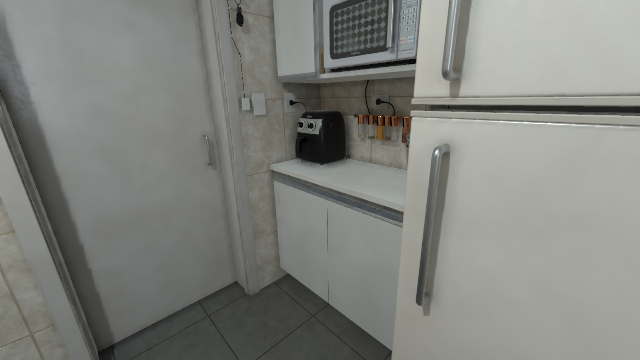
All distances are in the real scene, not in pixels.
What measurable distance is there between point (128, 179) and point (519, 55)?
1673mm

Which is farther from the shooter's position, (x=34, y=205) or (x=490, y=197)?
(x=34, y=205)

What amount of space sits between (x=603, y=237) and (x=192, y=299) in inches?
80.46

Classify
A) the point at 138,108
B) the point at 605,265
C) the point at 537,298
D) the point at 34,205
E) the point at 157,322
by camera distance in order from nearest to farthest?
the point at 605,265 < the point at 537,298 < the point at 34,205 < the point at 138,108 < the point at 157,322

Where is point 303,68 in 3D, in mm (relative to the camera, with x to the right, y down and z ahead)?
(-92, -620, 1446)

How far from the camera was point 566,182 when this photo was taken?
1.382 feet

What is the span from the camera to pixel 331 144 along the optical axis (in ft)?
5.480

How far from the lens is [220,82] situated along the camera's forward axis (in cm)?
143.6

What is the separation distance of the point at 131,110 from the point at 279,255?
1297mm

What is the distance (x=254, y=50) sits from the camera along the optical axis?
1510 mm

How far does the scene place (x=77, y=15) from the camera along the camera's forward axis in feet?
3.737

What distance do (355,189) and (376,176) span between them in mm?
248

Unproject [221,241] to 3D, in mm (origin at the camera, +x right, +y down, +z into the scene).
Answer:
(-700, 437, 1846)

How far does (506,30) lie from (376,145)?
1.236 m

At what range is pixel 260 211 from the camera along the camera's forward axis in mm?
1773

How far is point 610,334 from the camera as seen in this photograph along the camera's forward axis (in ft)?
1.392

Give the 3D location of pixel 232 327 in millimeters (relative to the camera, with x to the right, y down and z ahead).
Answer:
(-541, 912, 1607)

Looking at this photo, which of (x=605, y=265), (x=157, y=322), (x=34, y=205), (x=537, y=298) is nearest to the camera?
(x=605, y=265)

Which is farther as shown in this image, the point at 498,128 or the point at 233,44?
the point at 233,44

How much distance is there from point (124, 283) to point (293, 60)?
5.238 ft

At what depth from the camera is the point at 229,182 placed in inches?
66.21

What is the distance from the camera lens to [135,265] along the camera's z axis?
150.0 cm

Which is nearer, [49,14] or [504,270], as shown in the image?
[504,270]
